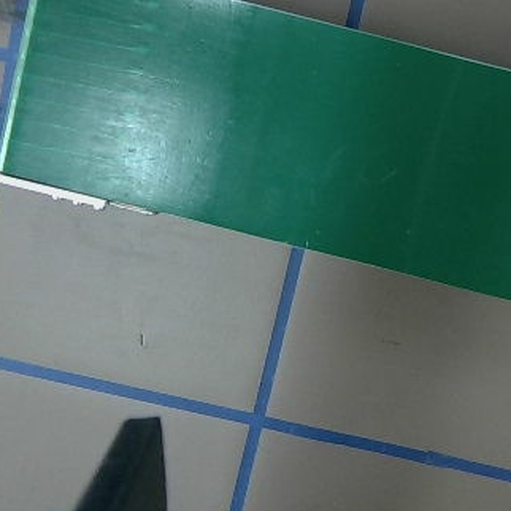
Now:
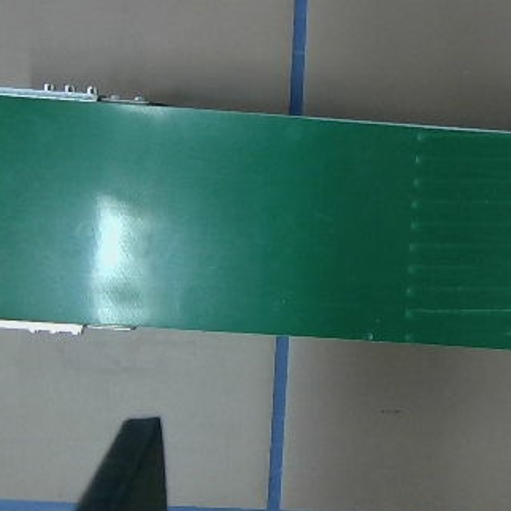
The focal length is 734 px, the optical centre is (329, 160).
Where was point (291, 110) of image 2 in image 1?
[347, 23]
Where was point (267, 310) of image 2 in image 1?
[290, 219]
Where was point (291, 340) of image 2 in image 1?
[305, 254]
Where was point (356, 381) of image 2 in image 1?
[361, 307]
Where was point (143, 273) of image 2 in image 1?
[171, 160]
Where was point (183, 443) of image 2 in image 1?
[182, 335]
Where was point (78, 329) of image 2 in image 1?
[100, 204]
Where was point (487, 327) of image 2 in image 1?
[506, 277]
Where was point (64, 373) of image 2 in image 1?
[77, 246]
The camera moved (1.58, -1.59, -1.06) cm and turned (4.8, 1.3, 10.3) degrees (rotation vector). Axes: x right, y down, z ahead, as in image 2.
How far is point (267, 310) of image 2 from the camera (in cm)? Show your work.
Same point in image 1: (290, 219)
Lens distortion: small
Corrected for the turn = (290, 219) rotated by (-4.8, -1.3, -10.3) degrees = (290, 289)
Parallax in x = 290 − 267 = 23 px
Pixels from centre = 290 − 329 = -39 px
Depth = (focal length × move right − pixels from centre × move ahead) ÷ parallax = (734 × 1.58 − (-39) × (-1.06)) ÷ 23 = (1159.72 − 41.34) ÷ 23 = 1118.38 ÷ 23 = 48.6 cm
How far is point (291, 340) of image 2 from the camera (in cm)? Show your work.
Same point in image 1: (305, 254)
Lens distortion: small
Corrected for the turn = (305, 254) rotated by (-4.8, -1.3, -10.3) degrees = (311, 321)
Parallax in x = 311 − 291 = 20 px
Pixels from centre = 311 − 329 = -18 px
Depth = (focal length × move right − pixels from centre × move ahead) ÷ parallax = (734 × 1.58 − (-18) × (-1.06)) ÷ 20 = (1159.72 − 19.08) ÷ 20 = 1140.64 ÷ 20 = 57.0 cm
